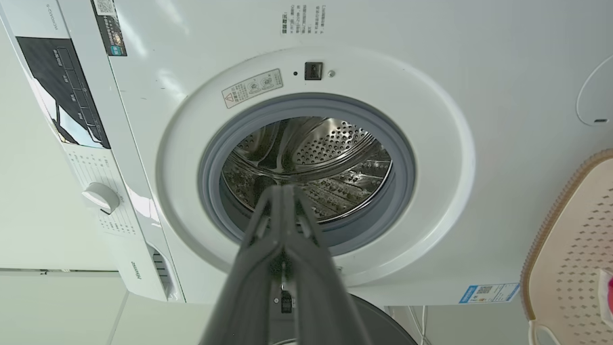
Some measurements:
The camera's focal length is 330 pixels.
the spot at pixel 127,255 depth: 600 millimeters
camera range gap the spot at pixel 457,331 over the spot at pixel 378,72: 620 millimeters
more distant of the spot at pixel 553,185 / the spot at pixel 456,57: the spot at pixel 553,185
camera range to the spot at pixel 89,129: 438 millimeters
